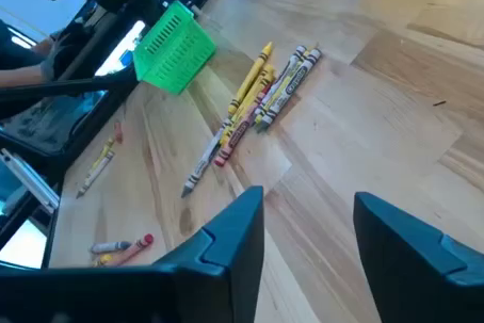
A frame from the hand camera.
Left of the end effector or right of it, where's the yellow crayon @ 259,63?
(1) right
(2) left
(2)
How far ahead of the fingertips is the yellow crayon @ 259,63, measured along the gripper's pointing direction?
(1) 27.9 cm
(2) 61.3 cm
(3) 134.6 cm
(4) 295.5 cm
(1)
